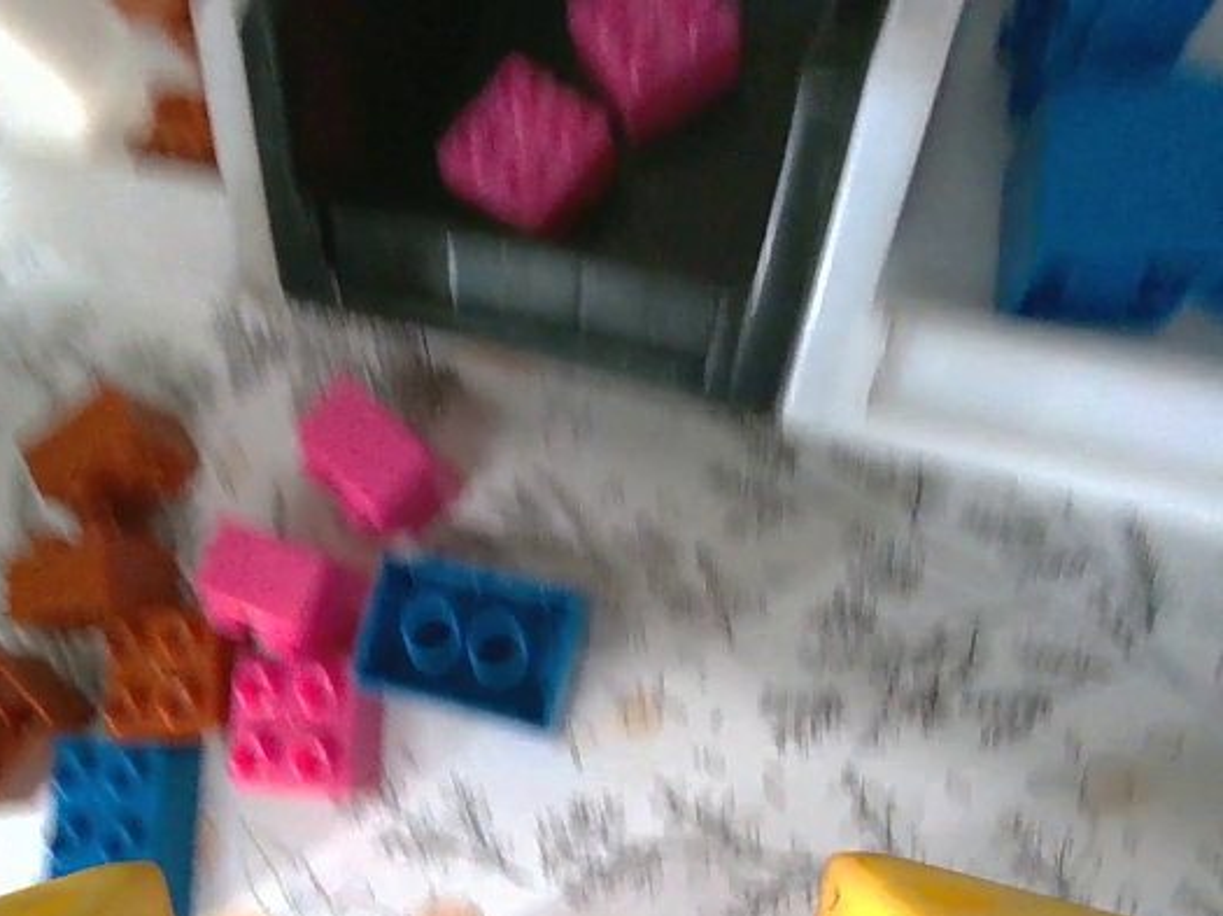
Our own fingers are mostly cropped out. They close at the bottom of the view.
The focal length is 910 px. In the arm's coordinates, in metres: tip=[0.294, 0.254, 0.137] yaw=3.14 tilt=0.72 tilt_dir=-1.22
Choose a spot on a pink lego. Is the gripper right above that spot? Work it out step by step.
Pink lego: at (527, 152)
Where the gripper would land: (644, 827)
Error right in the picture ~ -0.014 m
Error up in the picture ~ 0.158 m
Picture right, in the arm's axes = (cos(yaw), sin(yaw)) = (cos(3.14), sin(3.14)) = (-1.000, 0.002)
Picture up, in the arm's axes = (-sin(yaw), cos(yaw)) = (-0.002, -1.000)
Move = error right * picture right + error up * picture up = -0.014 * (-1.000, 0.002) + 0.158 * (-0.002, -1.000) = (0.014, -0.158) m
Target = tip + move = (0.294, 0.254) + (0.014, -0.158) = (0.308, 0.096) m
Distance to move = sqrt(0.014**2 + (-0.158)**2) = 0.159 m
Lined up (within 0.02 m)? 0.159 >= 0.02, so no
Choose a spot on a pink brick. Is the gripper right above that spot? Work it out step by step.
Pink brick: at (392, 483)
Where the gripper would land: (644, 827)
Error right in the picture ~ -0.047 m
Error up in the picture ~ 0.076 m
Picture right, in the arm's axes = (cos(yaw), sin(yaw)) = (cos(3.14), sin(3.14)) = (-1.000, 0.002)
Picture up, in the arm's axes = (-sin(yaw), cos(yaw)) = (-0.002, -1.000)
Move = error right * picture right + error up * picture up = -0.047 * (-1.000, 0.002) + 0.076 * (-0.002, -1.000) = (0.047, -0.076) m
Target = tip + move = (0.294, 0.254) + (0.047, -0.076) = (0.341, 0.178) m
Distance to move = sqrt(0.047**2 + (-0.076)**2) = 0.089 m
Lined up (within 0.02 m)? 0.089 >= 0.02, so no
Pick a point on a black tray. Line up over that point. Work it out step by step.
Black tray: at (676, 285)
Where the gripper would land: (644, 827)
Error right in the picture ~ 0.019 m
Error up in the picture ~ 0.106 m
Picture right, in the arm's axes = (cos(yaw), sin(yaw)) = (cos(3.14), sin(3.14)) = (-1.000, 0.002)
Picture up, in the arm's axes = (-sin(yaw), cos(yaw)) = (-0.002, -1.000)
Move = error right * picture right + error up * picture up = 0.019 * (-1.000, 0.002) + 0.106 * (-0.002, -1.000) = (-0.019, -0.106) m
Target = tip + move = (0.294, 0.254) + (-0.019, -0.106) = (0.275, 0.148) m
Distance to move = sqrt((-0.019)**2 + (-0.106)**2) = 0.108 m
Lined up before the move (within 0.02 m)? 0.108 >= 0.02, so no
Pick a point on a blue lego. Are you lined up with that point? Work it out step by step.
Blue lego: at (490, 642)
Where the gripper would land: (644, 827)
Error right in the picture ~ -0.029 m
Error up in the picture ~ 0.041 m
Picture right, in the arm's axes = (cos(yaw), sin(yaw)) = (cos(3.14), sin(3.14)) = (-1.000, 0.002)
Picture up, in the arm's axes = (-sin(yaw), cos(yaw)) = (-0.002, -1.000)
Move = error right * picture right + error up * picture up = -0.029 * (-1.000, 0.002) + 0.041 * (-0.002, -1.000) = (0.029, -0.041) m
Target = tip + move = (0.294, 0.254) + (0.029, -0.041) = (0.323, 0.213) m
Distance to move = sqrt(0.029**2 + (-0.041)**2) = 0.050 m
Lined up (within 0.02 m)? 0.050 >= 0.02, so no
